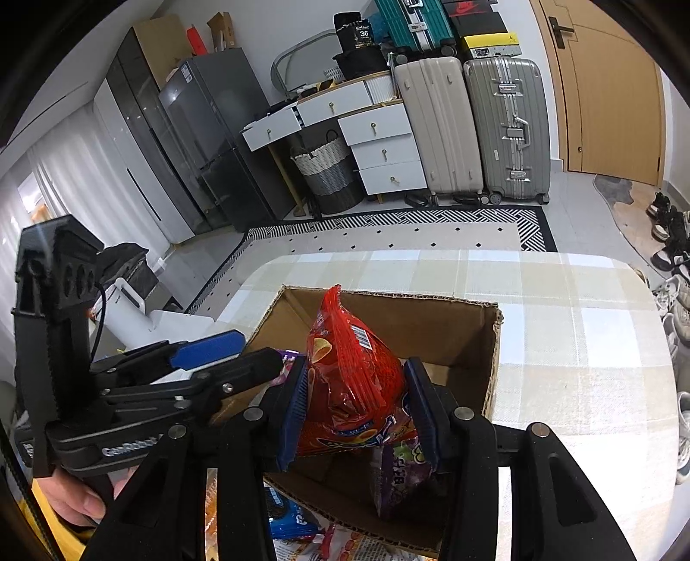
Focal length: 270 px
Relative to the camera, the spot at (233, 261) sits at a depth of 179.1cm.
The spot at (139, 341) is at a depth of 71.7cm.
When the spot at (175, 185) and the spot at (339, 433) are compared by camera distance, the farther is the spot at (175, 185).
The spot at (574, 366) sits 19.6cm from the camera.
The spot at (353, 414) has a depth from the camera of 10.1cm.
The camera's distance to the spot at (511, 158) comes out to 100.2cm.
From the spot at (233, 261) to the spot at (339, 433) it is 194.2cm.
